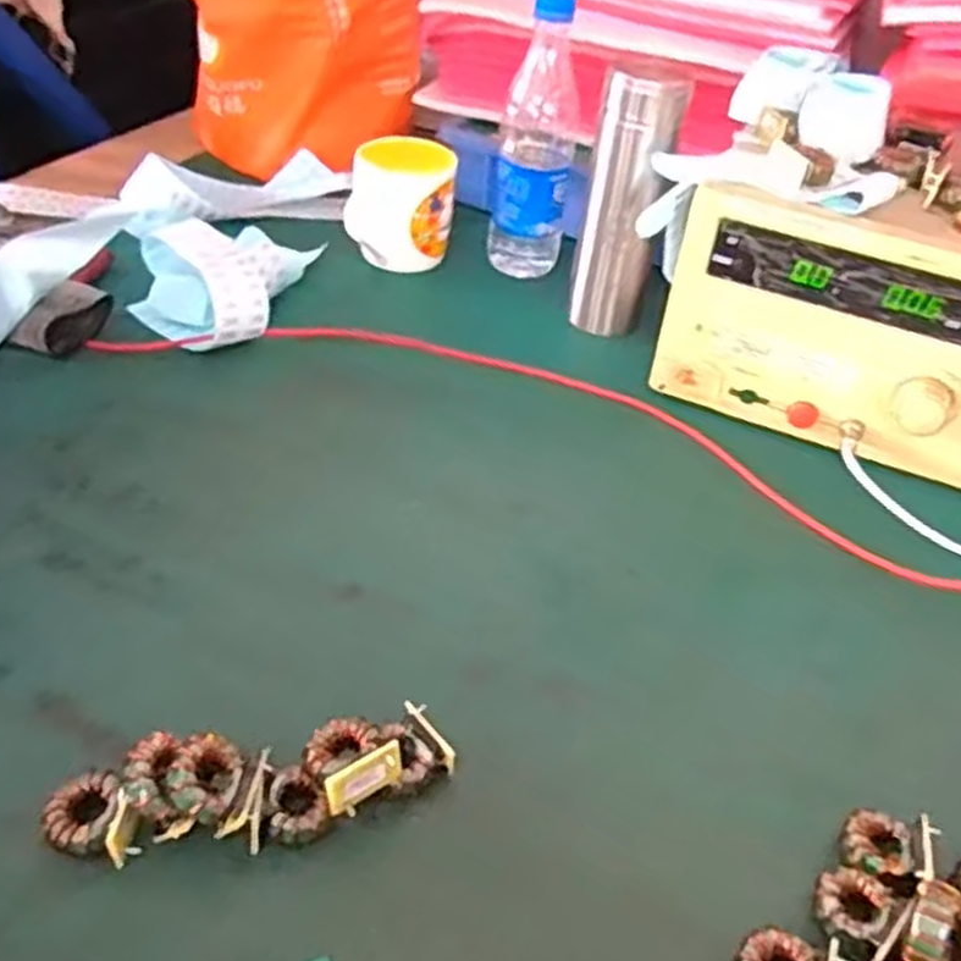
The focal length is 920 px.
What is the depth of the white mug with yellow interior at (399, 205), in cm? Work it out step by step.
Opposite edges: (401, 135), (402, 274)
Real size ≈ 11.8 cm
Apparent size = sqrt((402 - 401)^2 + (274 - 135)^2) = 139 px
Depth = focal length * real size / apparent size = 920 * 11.8 / 139 = 78.1 cm
